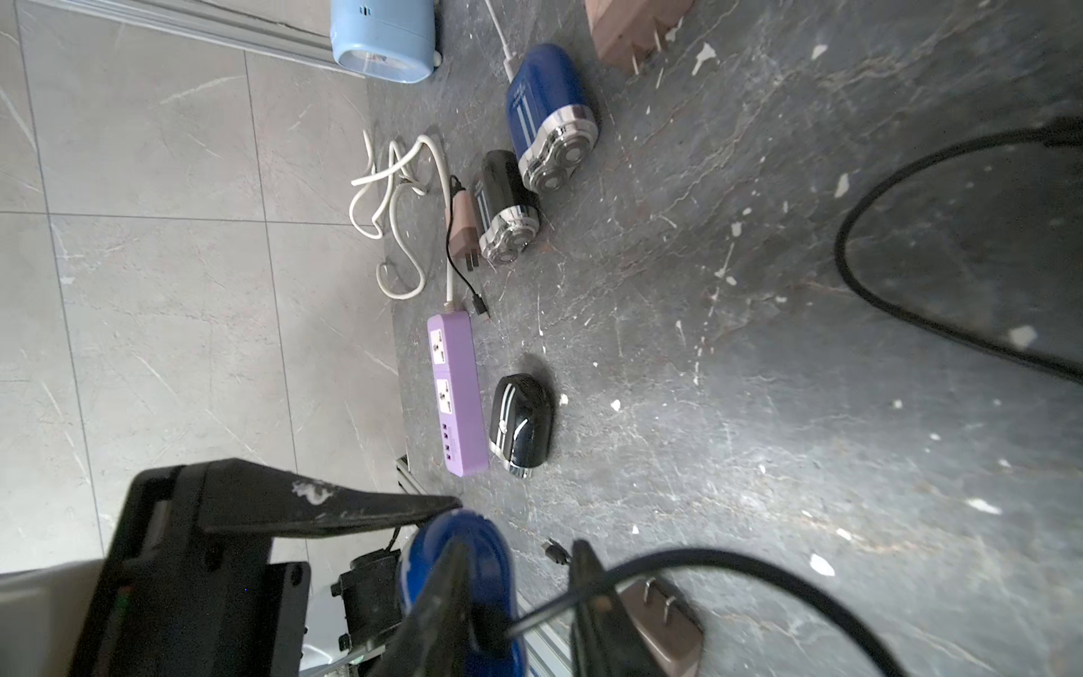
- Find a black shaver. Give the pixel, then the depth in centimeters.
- <522, 425>, 28 centimeters
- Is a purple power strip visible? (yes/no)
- Yes.
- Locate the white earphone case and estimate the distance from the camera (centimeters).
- I can't find the white earphone case in this picture.
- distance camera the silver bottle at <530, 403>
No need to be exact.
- This image doesn't seem to have a silver bottle in it.
